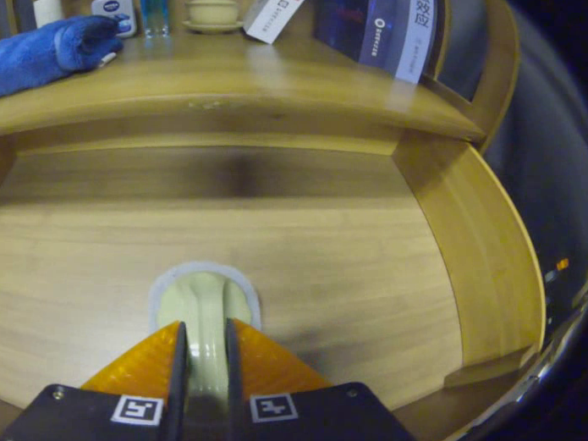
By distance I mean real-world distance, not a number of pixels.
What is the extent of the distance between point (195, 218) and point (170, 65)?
0.15 metres

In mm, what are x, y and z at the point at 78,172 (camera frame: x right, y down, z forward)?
(-222, -61, 222)

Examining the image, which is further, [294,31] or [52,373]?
[294,31]

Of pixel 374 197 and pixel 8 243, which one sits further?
pixel 374 197

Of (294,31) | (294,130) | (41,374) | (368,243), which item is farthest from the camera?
(294,31)

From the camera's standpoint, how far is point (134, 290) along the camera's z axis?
16.8 centimetres

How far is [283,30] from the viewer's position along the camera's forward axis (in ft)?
1.19

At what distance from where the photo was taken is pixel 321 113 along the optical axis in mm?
161

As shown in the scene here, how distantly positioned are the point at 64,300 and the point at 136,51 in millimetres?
282

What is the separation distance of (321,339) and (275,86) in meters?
0.20

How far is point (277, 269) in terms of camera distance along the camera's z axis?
211 millimetres

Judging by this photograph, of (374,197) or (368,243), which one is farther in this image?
(374,197)

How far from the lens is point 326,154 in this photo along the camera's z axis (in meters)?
0.32

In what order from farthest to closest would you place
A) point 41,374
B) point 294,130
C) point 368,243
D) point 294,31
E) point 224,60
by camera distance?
point 294,31, point 294,130, point 368,243, point 224,60, point 41,374

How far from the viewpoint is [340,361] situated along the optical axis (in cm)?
17.3

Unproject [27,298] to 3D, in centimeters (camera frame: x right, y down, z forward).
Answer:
(-19.7, 7.3, 13.0)

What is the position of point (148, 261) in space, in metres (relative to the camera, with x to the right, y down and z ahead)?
(-0.108, 0.037, 0.186)

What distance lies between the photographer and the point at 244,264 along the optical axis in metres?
0.21

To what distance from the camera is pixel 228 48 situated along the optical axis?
0.22 meters

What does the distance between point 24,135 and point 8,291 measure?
0.21 m

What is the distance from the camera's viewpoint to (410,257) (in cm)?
25.1

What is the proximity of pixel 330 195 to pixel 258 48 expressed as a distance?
19.2cm

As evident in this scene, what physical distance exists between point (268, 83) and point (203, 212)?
0.14 metres
